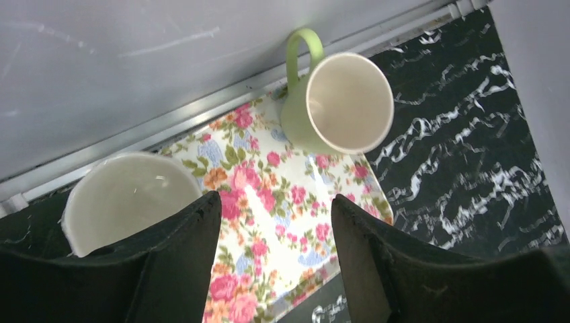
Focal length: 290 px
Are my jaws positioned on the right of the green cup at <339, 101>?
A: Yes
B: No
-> B
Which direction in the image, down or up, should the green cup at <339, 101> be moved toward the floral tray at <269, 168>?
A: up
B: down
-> B
